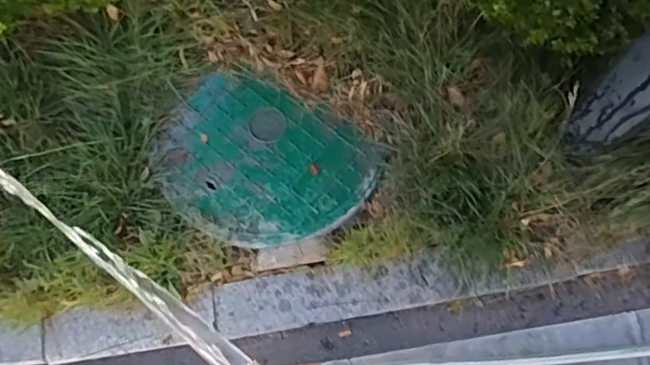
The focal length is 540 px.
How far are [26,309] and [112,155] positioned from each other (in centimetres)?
46.0

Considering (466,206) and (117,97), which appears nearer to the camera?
(466,206)

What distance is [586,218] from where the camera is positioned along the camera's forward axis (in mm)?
1492

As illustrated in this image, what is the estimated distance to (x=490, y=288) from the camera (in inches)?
57.71

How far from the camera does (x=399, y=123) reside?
1.49 meters

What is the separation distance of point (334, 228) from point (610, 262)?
76.7cm

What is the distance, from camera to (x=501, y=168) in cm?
145.4

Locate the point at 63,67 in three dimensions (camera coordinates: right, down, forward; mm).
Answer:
(-763, -336, 1569)

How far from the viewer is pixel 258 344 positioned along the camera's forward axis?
146.1 cm

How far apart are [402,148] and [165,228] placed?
0.68 metres

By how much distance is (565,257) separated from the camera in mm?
1486

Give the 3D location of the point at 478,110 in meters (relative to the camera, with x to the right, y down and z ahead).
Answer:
(0.430, -0.203, 1.517)

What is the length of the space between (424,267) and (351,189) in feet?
0.97

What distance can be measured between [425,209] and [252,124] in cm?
55.3

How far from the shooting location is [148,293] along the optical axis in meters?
0.55

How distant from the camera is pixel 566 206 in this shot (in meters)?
1.50

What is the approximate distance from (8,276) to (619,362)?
1621mm

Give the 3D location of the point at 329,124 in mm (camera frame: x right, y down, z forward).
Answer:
(14, -168, 1553)

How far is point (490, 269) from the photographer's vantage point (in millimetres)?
1462
